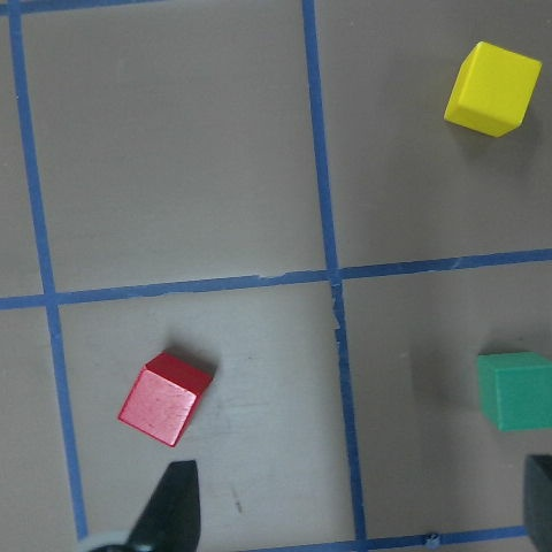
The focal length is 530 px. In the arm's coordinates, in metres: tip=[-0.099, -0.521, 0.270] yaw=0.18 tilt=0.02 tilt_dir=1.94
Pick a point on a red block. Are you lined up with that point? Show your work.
Red block: pixel (160, 405)
Going straight down, the gripper lands at: (333, 322)
Offset right in the picture ≈ -0.131 m
Offset up in the picture ≈ -0.056 m
Picture right, in the arm's axes = (cos(yaw), sin(yaw)) = (cos(0.18), sin(0.18)) = (0.984, 0.179)
Picture up, in the arm's axes = (-sin(yaw), cos(yaw)) = (-0.179, 0.984)
Move = offset right × picture right + offset up × picture up = -0.131 × (0.984, 0.179) + (-0.056) × (-0.179, 0.984) = (-0.119, -0.079) m
Goal = tip + move = (-0.099, -0.521) + (-0.119, -0.079) = (-0.218, -0.600) m
Length of the move = √((-0.119)² + (-0.079)²) = 0.143 m
Lined up (within 0.02 m)? 0.143 ≥ 0.02, so no
